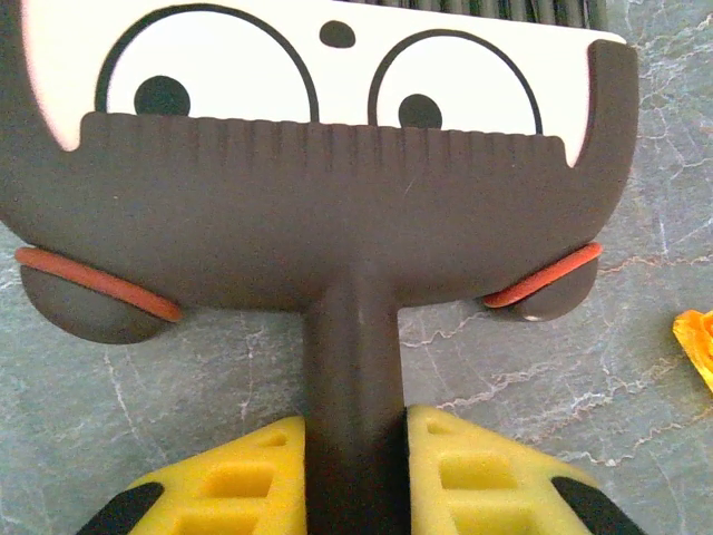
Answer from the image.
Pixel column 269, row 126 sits 8.2 cm from the camera.
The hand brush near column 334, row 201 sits 8.2 cm from the camera.
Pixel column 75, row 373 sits 8.9 cm from the camera.
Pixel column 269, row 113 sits 8.6 cm from the camera.
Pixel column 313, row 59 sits 9.0 cm from the camera.
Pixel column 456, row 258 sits 8.9 cm from the camera.
